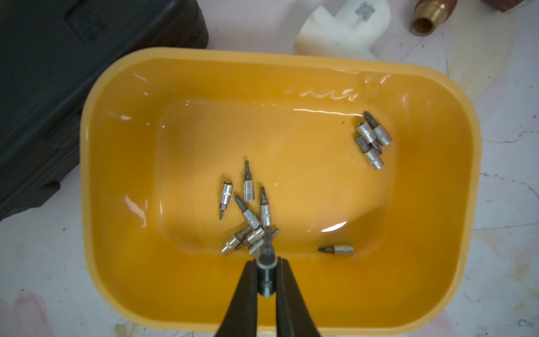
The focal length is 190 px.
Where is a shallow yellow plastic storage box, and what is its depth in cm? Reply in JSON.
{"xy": [291, 59], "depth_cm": 10.9}
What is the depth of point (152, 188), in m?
0.168
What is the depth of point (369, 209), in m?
0.183
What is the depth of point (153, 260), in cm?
15.7
